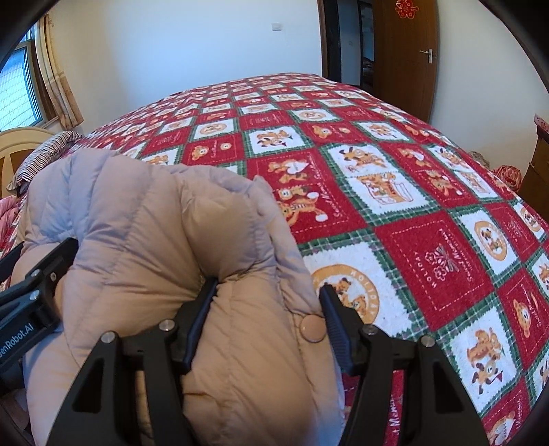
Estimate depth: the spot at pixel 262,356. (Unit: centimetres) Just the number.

7.1

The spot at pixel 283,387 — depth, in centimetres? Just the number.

6.3

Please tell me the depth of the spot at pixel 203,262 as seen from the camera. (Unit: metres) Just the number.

0.103

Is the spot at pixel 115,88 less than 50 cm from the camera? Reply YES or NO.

NO

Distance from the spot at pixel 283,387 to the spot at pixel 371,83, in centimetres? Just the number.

425.6

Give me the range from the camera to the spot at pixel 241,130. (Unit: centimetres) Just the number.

32.6

